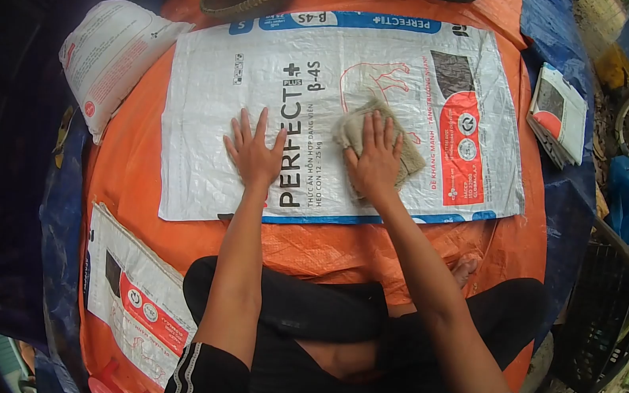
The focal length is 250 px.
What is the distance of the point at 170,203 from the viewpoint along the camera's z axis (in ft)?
1.610

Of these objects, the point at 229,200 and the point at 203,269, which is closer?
the point at 203,269

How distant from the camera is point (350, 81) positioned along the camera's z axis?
1.533ft

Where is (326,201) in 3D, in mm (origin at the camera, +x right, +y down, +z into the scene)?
(24, 11, 479)

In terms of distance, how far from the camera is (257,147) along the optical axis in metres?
0.472

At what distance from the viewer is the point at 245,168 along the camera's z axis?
1.557 ft

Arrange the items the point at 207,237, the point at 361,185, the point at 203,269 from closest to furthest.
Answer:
the point at 203,269 → the point at 361,185 → the point at 207,237

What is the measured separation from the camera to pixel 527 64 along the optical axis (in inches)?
17.59

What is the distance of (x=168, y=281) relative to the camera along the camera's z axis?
0.463 meters

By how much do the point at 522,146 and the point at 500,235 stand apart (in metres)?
0.247

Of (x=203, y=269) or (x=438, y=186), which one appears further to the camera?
(x=438, y=186)

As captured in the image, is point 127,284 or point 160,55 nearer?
point 127,284

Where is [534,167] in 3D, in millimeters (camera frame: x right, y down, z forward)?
(566, -73, 435)

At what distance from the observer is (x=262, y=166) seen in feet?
1.511

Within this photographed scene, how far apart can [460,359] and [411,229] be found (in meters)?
0.216

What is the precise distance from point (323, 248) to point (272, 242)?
0.331ft

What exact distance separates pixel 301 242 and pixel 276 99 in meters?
0.306

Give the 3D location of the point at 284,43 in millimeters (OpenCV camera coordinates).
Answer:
(-76, -361, 494)

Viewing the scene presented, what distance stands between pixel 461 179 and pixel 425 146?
11.1 centimetres

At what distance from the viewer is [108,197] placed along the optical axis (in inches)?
20.75

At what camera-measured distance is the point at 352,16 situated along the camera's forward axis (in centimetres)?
45.9

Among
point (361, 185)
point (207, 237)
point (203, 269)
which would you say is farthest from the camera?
point (207, 237)

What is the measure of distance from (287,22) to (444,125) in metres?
0.437
